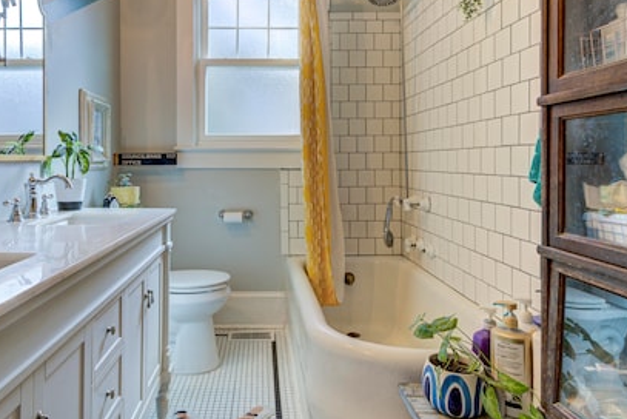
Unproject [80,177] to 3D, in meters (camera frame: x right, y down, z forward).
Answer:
(-1.12, -0.15, 2.06)

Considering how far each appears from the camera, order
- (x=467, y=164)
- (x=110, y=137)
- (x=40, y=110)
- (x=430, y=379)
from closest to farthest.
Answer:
(x=430, y=379) → (x=40, y=110) → (x=467, y=164) → (x=110, y=137)

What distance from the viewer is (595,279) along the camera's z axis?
102 centimetres

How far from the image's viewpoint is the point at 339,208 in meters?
2.73

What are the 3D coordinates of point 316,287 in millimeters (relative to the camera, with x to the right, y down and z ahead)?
(2, 424, 2579)

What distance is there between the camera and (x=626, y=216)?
1.01m

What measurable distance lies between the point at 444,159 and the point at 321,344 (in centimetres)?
120

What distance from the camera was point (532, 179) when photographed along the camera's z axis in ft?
4.79

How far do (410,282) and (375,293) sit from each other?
259 mm

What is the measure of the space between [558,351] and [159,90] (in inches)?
99.4

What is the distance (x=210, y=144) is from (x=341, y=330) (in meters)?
1.40

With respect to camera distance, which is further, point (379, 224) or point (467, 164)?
point (379, 224)

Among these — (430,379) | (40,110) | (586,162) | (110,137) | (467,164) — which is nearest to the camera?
(586,162)

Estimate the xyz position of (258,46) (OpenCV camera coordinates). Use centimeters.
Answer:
(-38, -108, 298)

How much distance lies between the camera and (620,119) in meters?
1.05

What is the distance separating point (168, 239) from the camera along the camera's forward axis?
78.6 inches

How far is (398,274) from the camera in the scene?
2.89 m

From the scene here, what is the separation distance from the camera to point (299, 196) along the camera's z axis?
116 inches

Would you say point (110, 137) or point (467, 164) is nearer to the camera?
point (467, 164)

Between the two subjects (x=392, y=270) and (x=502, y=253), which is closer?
(x=502, y=253)

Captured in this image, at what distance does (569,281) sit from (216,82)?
7.86ft

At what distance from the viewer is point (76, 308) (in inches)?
38.1

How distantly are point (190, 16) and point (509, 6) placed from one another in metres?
1.89
